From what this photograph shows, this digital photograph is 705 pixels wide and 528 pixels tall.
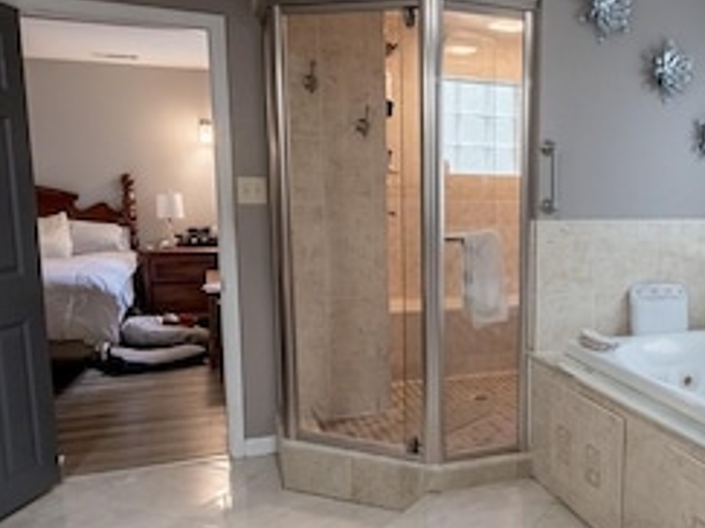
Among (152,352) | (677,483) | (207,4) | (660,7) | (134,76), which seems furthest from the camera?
(134,76)

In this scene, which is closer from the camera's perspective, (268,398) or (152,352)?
(268,398)

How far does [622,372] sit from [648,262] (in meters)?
0.77

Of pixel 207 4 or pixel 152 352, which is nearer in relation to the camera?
pixel 207 4

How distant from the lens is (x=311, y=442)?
329 cm

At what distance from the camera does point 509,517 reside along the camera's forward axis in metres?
2.69

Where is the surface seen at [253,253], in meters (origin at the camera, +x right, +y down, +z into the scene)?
(-0.38, -0.04, 3.64)

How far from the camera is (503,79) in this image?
294 centimetres

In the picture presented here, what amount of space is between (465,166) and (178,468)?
6.29ft

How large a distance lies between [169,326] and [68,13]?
9.26 feet

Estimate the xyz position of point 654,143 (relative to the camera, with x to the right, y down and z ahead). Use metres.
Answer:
(1.35, -0.54, 3.03)

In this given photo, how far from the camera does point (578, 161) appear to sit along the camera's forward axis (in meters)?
2.96

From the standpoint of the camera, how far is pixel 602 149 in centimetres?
298

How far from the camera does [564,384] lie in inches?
109

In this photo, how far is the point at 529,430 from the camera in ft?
9.96

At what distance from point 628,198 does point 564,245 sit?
1.24 ft

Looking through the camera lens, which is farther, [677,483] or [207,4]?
[207,4]

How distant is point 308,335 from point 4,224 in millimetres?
1206

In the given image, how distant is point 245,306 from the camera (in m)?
3.68

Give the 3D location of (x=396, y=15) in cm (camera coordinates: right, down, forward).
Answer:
(21, -96, 294)

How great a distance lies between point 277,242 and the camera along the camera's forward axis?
3.42 metres

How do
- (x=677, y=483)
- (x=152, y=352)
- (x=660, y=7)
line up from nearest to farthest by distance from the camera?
(x=677, y=483) → (x=660, y=7) → (x=152, y=352)

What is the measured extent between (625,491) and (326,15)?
7.17 ft
